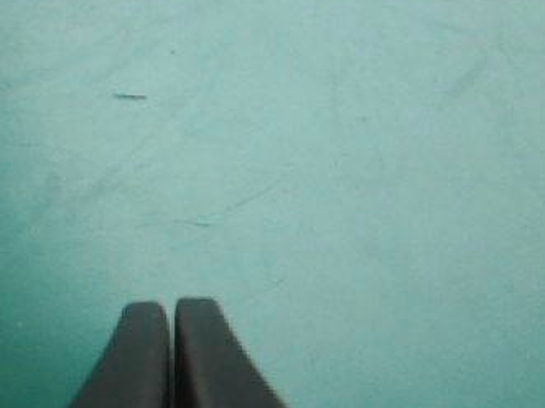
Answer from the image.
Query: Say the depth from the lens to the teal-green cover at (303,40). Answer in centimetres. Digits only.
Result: 23.9
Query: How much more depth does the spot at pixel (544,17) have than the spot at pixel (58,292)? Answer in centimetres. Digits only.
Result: 5.0
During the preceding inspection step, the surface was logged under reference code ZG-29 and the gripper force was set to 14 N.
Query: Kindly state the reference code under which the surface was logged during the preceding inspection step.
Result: The surface was logged under reference code ZG-29.
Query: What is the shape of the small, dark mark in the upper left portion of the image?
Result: A short, thin, nearly horizontal line
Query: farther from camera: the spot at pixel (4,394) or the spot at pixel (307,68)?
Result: spot at pixel (307,68)
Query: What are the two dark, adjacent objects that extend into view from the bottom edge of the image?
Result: The gripper's fingers
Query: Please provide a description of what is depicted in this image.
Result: The image shows a worn, blue-green surface bearing faint scratches and a few dark marks, with two dark gripper fingers visible at the lower edge.
